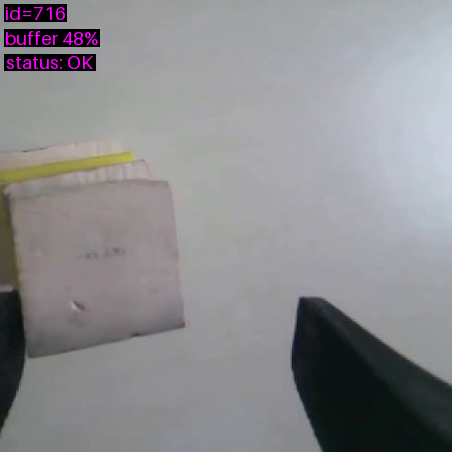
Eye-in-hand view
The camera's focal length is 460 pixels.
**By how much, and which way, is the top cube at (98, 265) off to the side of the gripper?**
Left 0.7 in

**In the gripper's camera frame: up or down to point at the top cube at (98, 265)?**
Up

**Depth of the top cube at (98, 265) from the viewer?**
4.4 in

